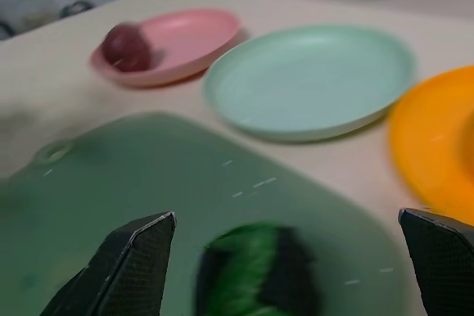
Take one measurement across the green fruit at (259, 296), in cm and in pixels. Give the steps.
Physical size ≈ 5.1 cm
Opposite edges: (193, 308), (316, 286)
Apparent size = √((316 - 193)² + (308 - 286)²) = 125 px
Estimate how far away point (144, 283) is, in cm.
7.5
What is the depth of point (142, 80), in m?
0.36
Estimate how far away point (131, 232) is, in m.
0.07
